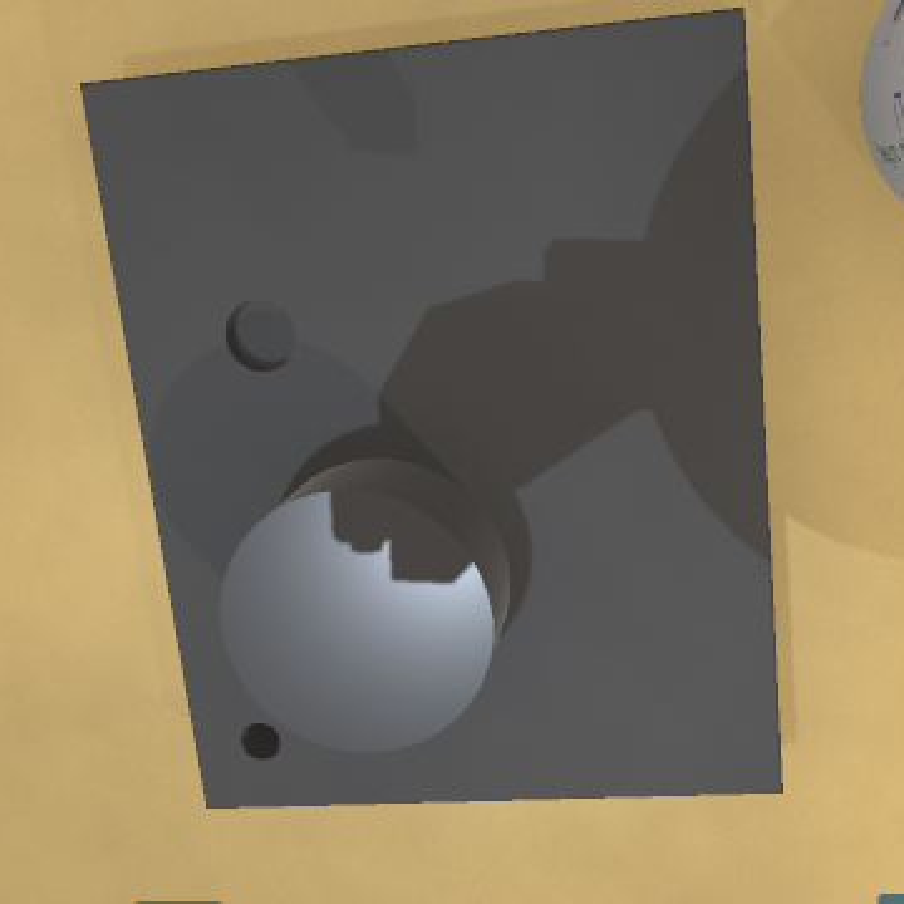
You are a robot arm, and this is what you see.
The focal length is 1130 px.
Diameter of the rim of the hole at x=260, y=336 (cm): 1.3
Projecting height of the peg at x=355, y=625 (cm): 2.2
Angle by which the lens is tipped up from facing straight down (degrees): 17
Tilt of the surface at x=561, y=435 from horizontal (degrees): 0
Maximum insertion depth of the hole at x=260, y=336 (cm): 0.4
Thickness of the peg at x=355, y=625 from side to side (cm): 4.6
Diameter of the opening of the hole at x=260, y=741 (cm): 0.8
